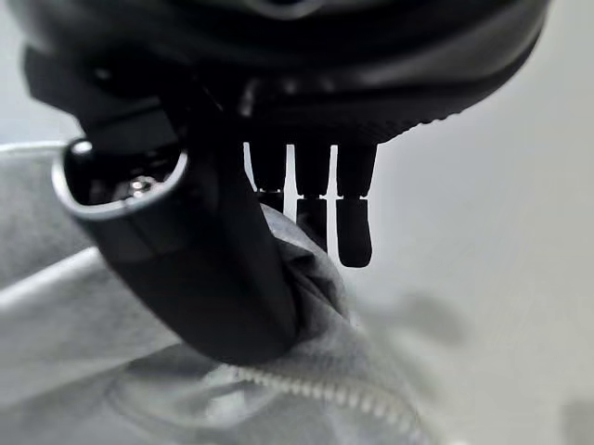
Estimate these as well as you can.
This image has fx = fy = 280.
The point at (345, 240) and the point at (91, 260): which of them is farther from the lens?
=> point at (345, 240)
Which is closer to where the photo was taken from, the point at (146, 281) or the point at (289, 342)?
=> point at (146, 281)
Which would the camera see as farther away: the point at (35, 160) or the point at (156, 289)?
=> point at (35, 160)
depth of the point at (309, 245)
Measure in centimeters. A rough figure will do. Number only.
=> 10
The point at (35, 160) and the point at (309, 245): distance? Measure in centimeters. A rough figure will do. Number only.
=> 11
